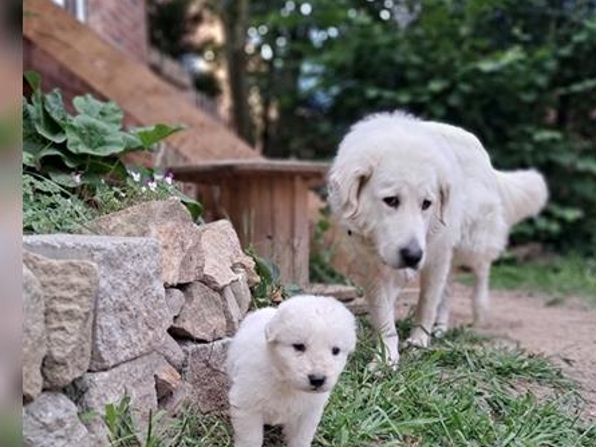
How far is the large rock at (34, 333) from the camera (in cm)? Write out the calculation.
Edges: (29, 269), (29, 402)
Actual size: about 31.9 cm
Size in pixels = 402 - 269 = 133 px
Focal length: about 690 px
Depth = focal length * actual size / size in pixels = 690 * 31.9 / 133 = 165.5 cm
